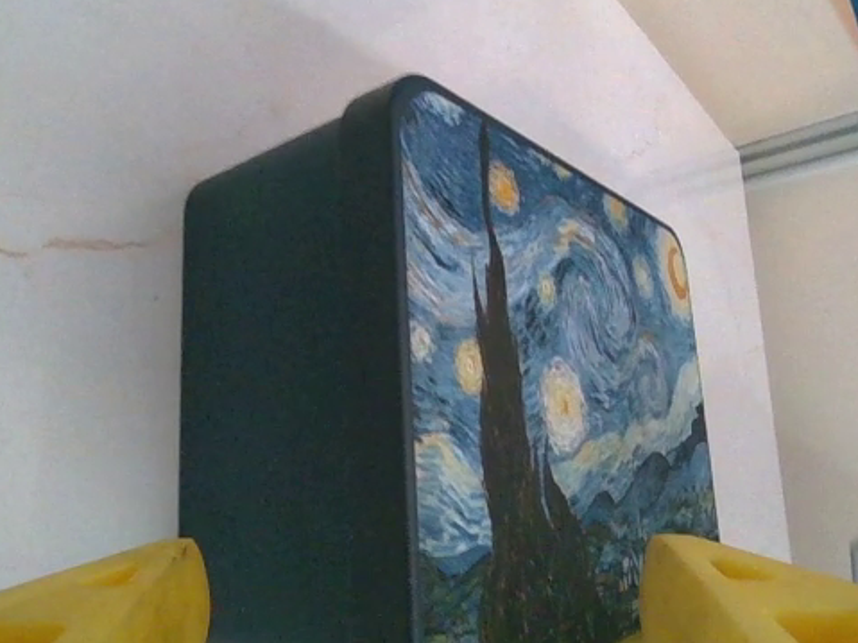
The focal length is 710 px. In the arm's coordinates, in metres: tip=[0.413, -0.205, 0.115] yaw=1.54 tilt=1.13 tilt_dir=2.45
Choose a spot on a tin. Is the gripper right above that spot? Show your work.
Tin: pixel (554, 350)
Where the gripper would land: (72, 562)
Gap right in the picture ≈ 0.076 m
Gap up in the picture ≈ 0.049 m
Picture right, in the arm's axes = (cos(yaw), sin(yaw)) = (cos(1.54), sin(1.54)) = (0.031, 1.000)
Picture up, in the arm's axes = (-sin(yaw), cos(yaw)) = (-1.000, 0.031)
Move = gap right × picture right + gap up × picture up = 0.076 × (0.031, 1.000) + 0.049 × (-1.000, 0.031) = (-0.047, 0.078) m
Target = tip + move = (0.413, -0.205) + (-0.047, 0.078) = (0.366, -0.127) m
Length of the move = √((-0.047)² + 0.078²) = 0.091 m
Lined up (within 0.02 m)? 0.091 ≥ 0.02, so no
